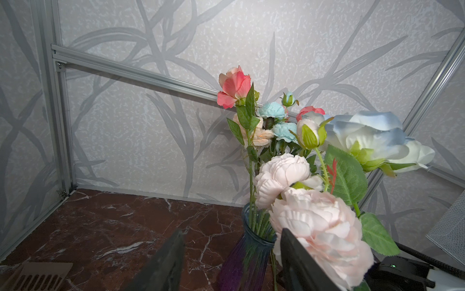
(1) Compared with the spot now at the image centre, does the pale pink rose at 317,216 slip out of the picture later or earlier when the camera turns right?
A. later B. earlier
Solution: A.
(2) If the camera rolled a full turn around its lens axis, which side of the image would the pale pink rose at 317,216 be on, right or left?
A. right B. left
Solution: A.
